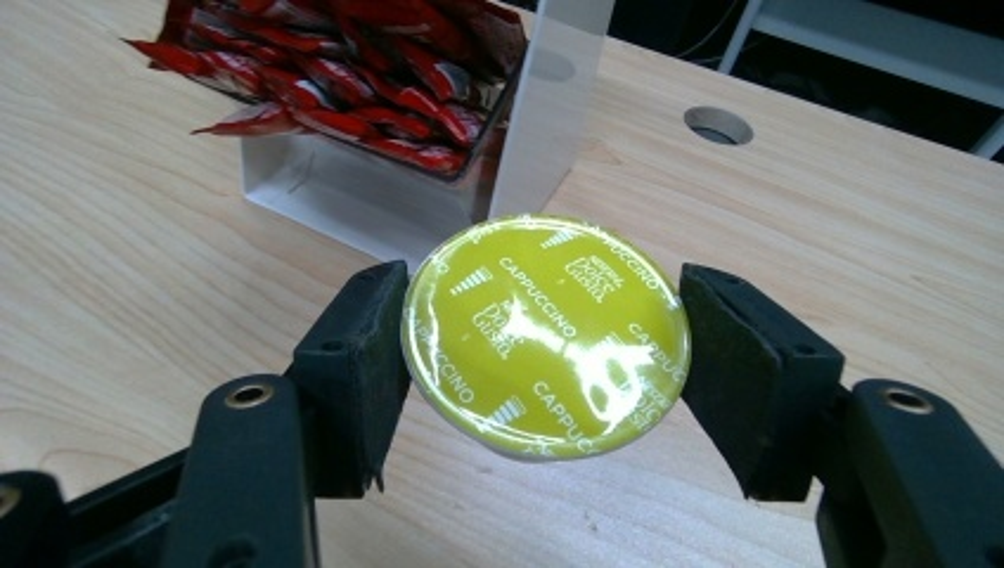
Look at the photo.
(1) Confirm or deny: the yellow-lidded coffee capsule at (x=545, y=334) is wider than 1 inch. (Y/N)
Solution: Y
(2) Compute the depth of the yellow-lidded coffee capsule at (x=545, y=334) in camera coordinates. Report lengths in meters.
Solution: Its depth is about 0.082 meters.
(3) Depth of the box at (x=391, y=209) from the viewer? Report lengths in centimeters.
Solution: 26.9 centimeters from the camera.
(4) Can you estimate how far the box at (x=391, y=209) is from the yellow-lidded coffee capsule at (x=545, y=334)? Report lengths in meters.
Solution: 0.203 meters
